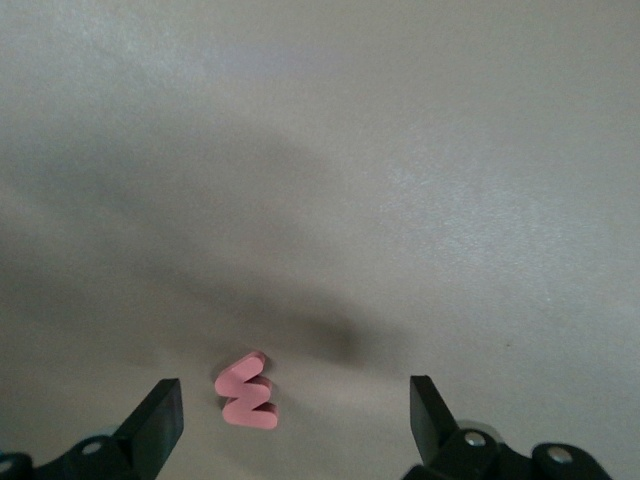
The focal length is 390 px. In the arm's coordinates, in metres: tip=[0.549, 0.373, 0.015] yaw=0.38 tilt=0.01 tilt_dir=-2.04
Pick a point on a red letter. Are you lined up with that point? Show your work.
Red letter: at (248, 393)
Where the gripper would land: (299, 362)
Error right in the image ≈ -0.023 m
Error up in the image ≈ -0.012 m
Image right, in the arm's axes = (cos(yaw), sin(yaw)) = (cos(0.38), sin(0.38)) = (0.929, 0.371)
Image up, in the arm's axes = (-sin(yaw), cos(yaw)) = (-0.371, 0.929)
Move = error right × image right + error up × image up = -0.023 × (0.929, 0.371) + (-0.012) × (-0.371, 0.929) = (-0.017, -0.020) m
New position = tip + move = (0.549, 0.373) + (-0.017, -0.020) = (0.532, 0.353) m
Distance to move = √((-0.017)² + (-0.020)²) = 0.026 m
Lined up (within 0.02 m)? 0.026 ≥ 0.02, so no
